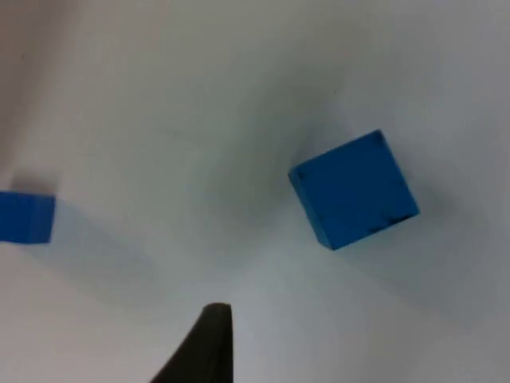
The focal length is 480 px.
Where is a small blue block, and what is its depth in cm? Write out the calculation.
Pixel: (353, 191)
Endpoints: (334, 149), (372, 233)
Span in the image = sqrt((372 - 334)**2 + (233 - 149)**2) = 92 px
Physical span ~ 4.7 cm
Depth = focal length * physical span / span in the image = 480 * 4.7 / 92 = 24.5 cm
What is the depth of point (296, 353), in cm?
29.4
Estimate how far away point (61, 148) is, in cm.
29.9
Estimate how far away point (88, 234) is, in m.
0.30
